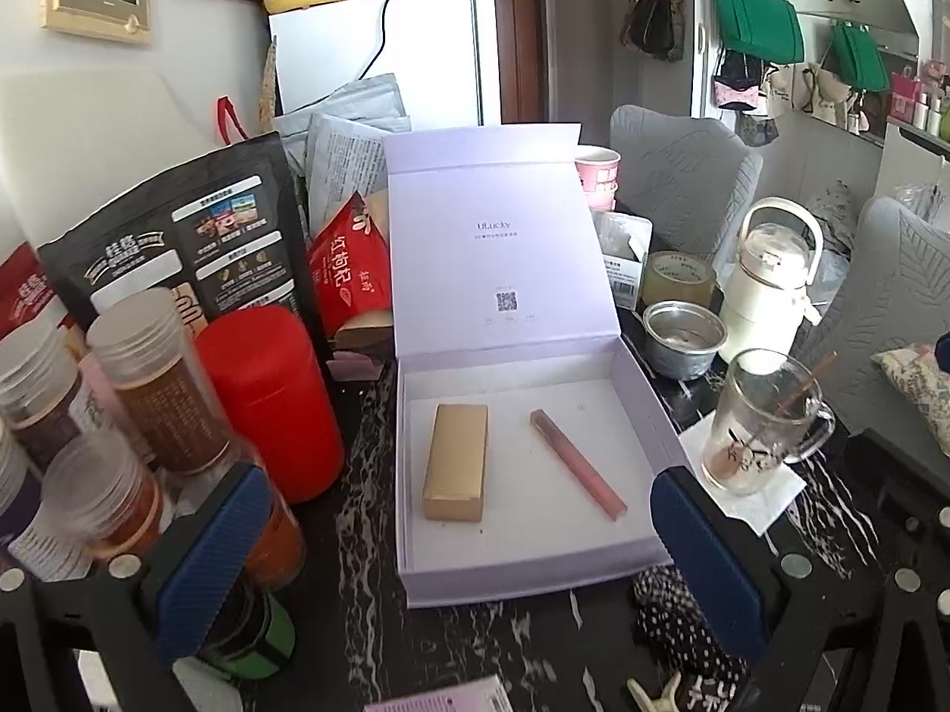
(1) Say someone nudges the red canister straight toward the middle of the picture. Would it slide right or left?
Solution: Right
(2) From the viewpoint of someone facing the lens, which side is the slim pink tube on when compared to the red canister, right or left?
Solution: Left
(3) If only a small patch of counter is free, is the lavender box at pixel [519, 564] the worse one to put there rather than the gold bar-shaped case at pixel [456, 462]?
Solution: Yes
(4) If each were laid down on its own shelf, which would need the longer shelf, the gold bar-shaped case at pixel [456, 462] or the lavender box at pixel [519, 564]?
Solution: The lavender box
